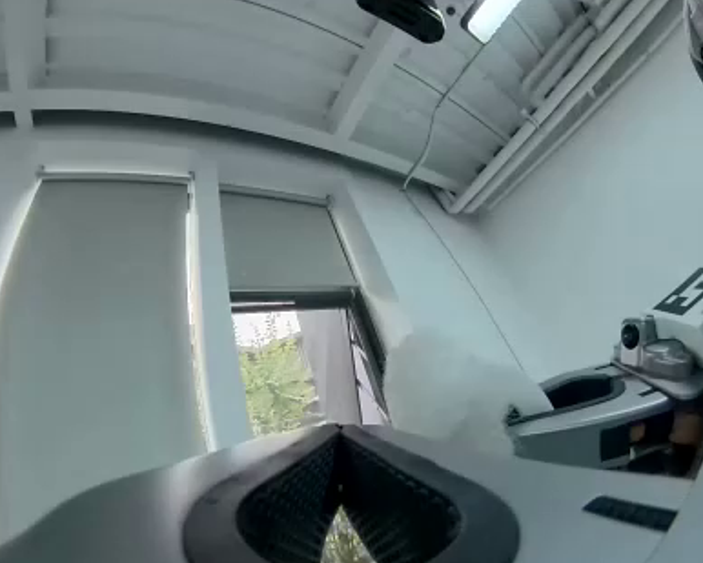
Input: How much farther from the viewer is point x=237, y=161 than point x=101, y=261? I need it in m.
Output: 0.45
Input: Would you say point x=385, y=133 is behind point x=394, y=542, depth-wise, from the camera's view?
Output: yes
Input: Which one's nearer, point x=385, y=294 or point x=361, y=190?
Output: point x=385, y=294
Input: Quick one: depth of point x=521, y=327? I need it in m.
Output: 1.71
